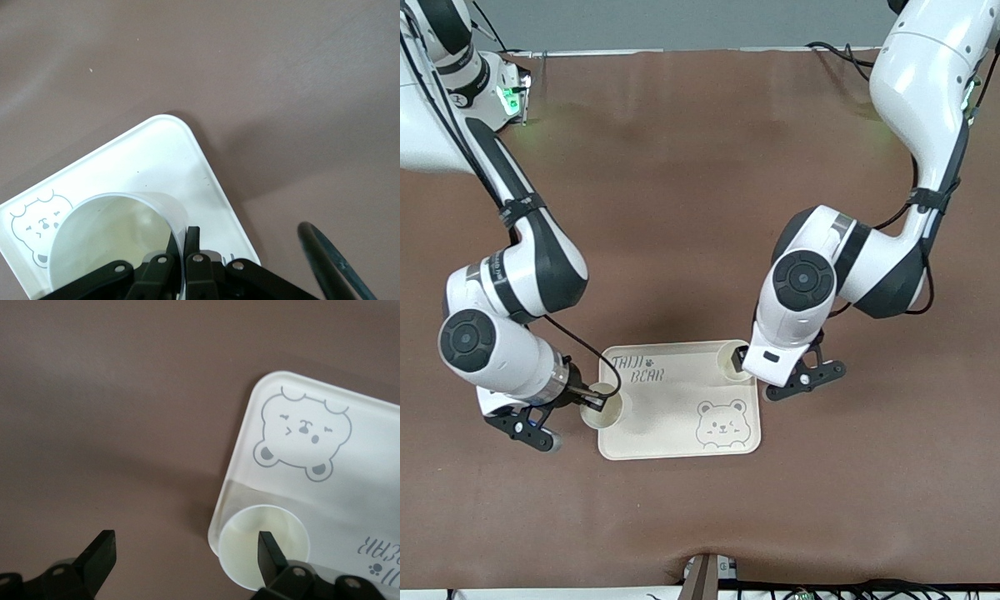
depth to point (290, 288) ... 9.3 cm.
point (185, 207) → the tray at (157, 163) length ... 6.0 cm.
measured distance point (67, 49) to point (290, 288) ... 30.7 cm.
farther object (point (67, 49) | point (359, 129)) ... Point (67, 49).
